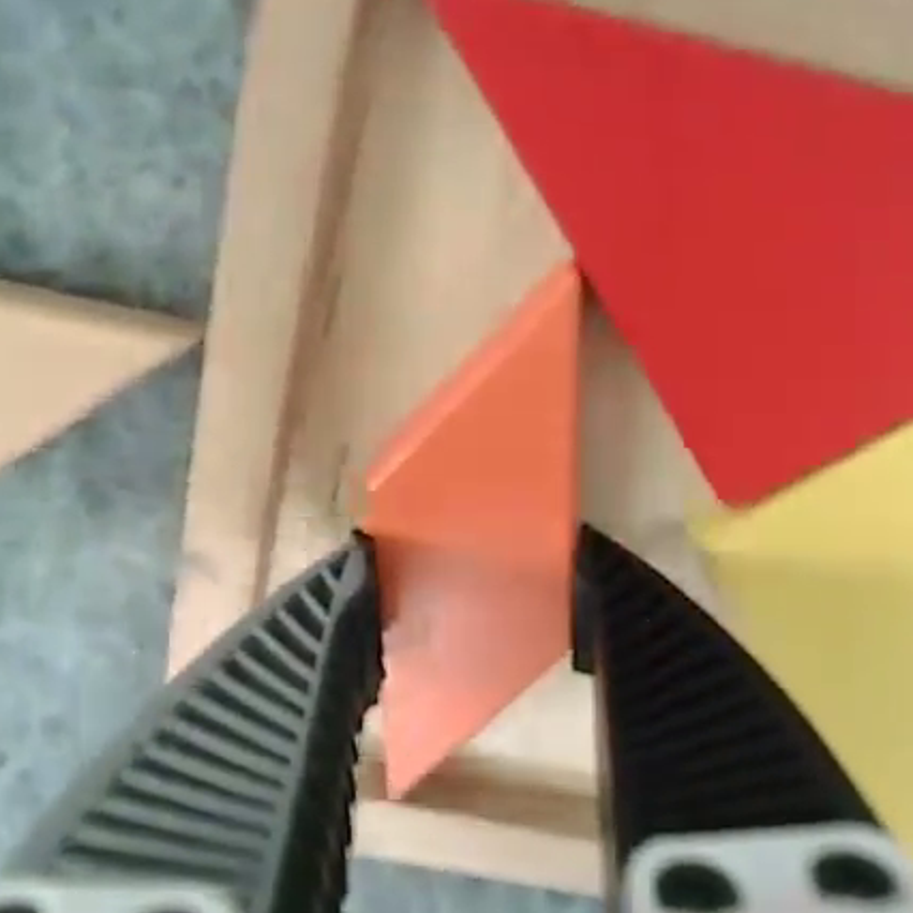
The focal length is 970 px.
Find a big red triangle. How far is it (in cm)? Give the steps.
Position in the image: (819, 253)
Endpoints: (714, 486), (823, 74)
Size in pixels = √((823 − 714)² + (486 − 74)²) = 426 px
True size ≈ 4.9 cm
Distance from the camera = focal length × true size ÷ size in pixels = 970 × 4.9 ÷ 426 = 11.2 cm
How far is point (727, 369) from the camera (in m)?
0.12
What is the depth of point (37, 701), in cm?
14.0
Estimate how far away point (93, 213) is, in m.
0.12
